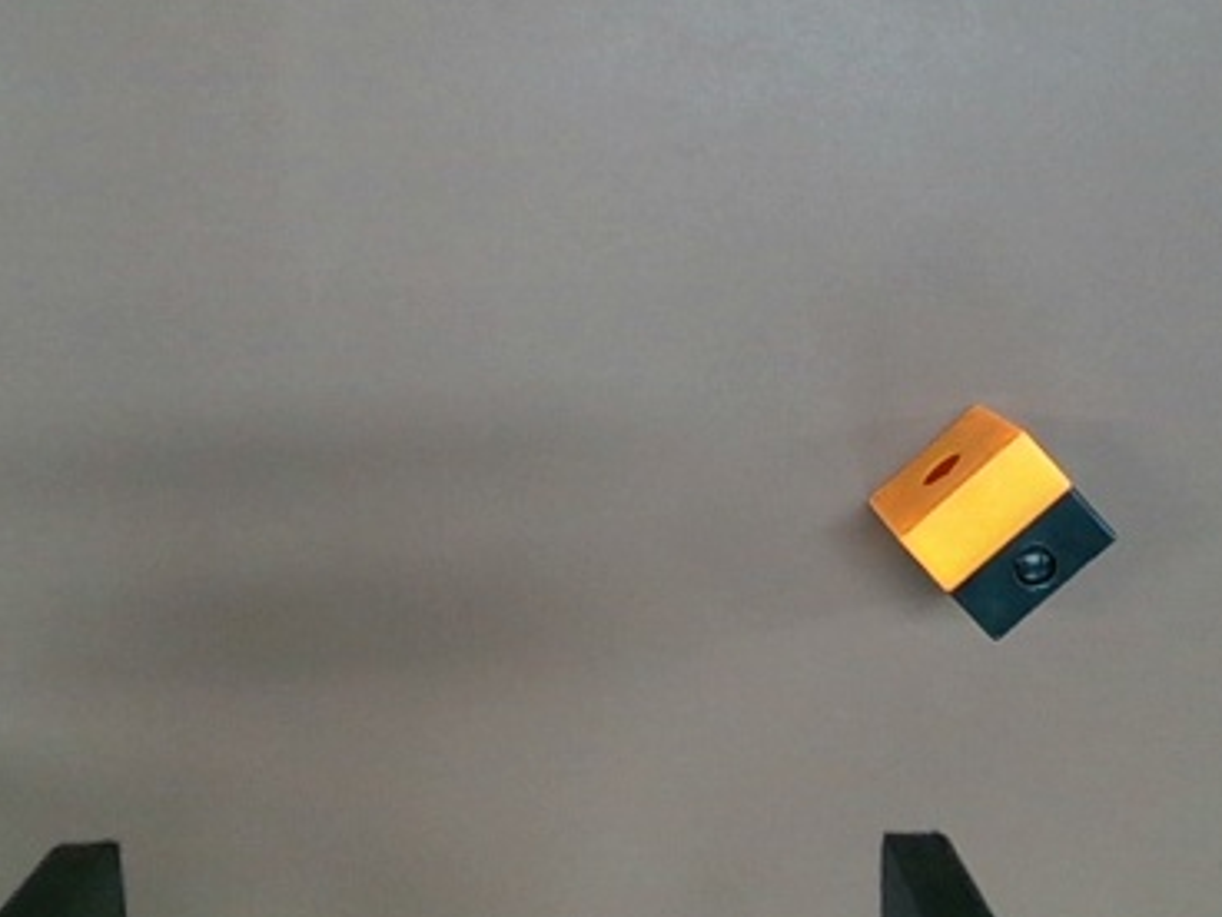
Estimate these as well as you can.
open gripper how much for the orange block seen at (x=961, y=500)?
7.1 cm
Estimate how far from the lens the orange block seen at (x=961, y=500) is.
55.6 cm
